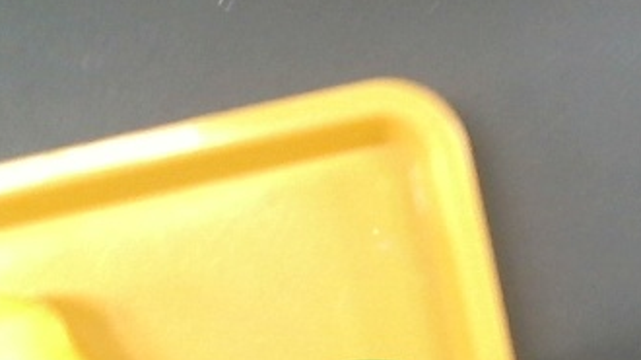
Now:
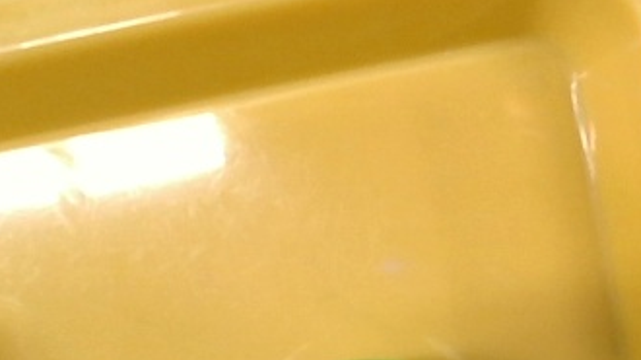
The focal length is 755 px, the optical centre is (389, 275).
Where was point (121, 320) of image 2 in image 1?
[167, 303]
